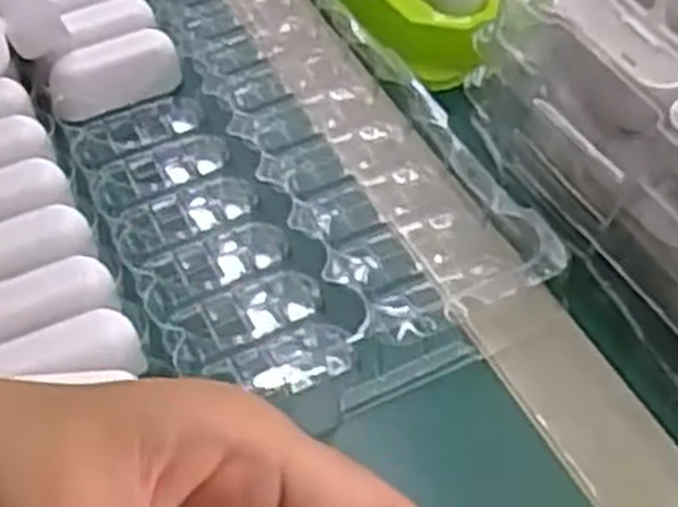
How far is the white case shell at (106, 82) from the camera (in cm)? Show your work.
Edge pixels: (48, 96), (178, 54)
Physical span ≈ 6.6 cm
Apparent span = sqrt((178 - 48)^2 + (96 - 54)^2) = 137 px
Focal length ≈ 980 px
Distance from the camera = focal length * physical span / apparent span = 980 * 6.6 / 137 = 47.2 cm
